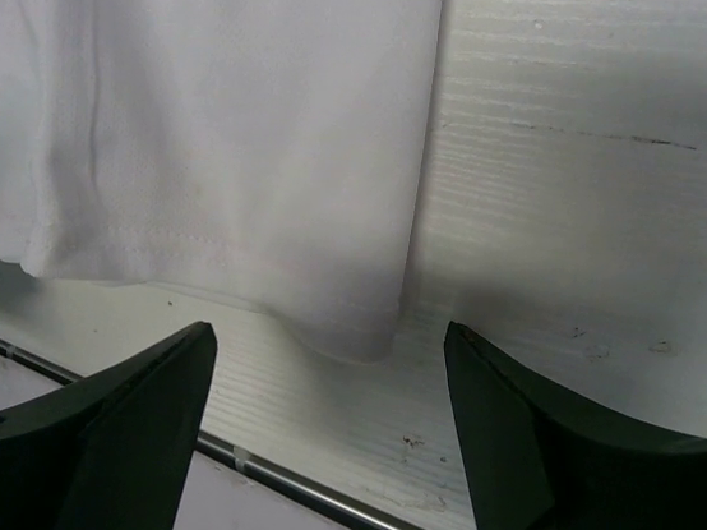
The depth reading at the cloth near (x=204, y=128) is 6.1 inches.
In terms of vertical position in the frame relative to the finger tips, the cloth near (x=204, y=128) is further up.
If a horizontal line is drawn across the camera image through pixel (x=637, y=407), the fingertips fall above it.
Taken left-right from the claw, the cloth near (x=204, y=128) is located 1.6 inches to the left.
